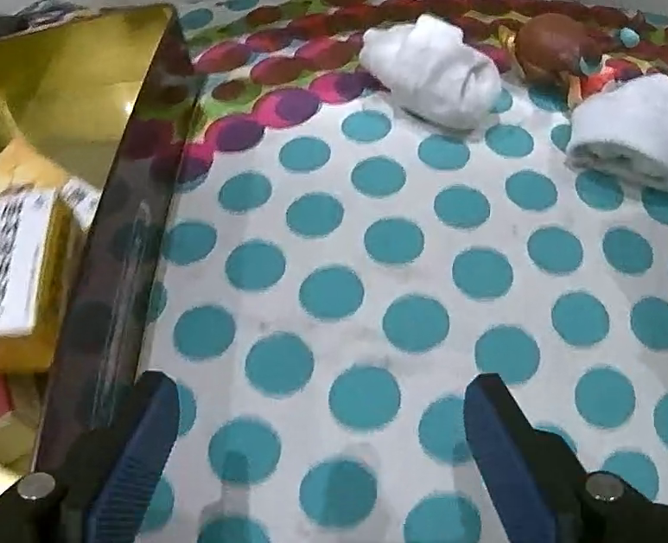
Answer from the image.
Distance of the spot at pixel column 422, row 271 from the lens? 0.204 m
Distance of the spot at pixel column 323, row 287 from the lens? 0.203 m
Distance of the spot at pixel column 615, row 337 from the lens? 0.181 m
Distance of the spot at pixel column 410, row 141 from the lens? 0.245 m
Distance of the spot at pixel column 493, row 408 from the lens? 0.099 m
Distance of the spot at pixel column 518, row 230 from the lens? 0.212 m
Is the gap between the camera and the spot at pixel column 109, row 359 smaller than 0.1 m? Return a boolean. false
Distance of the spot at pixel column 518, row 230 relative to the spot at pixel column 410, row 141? 0.069 m
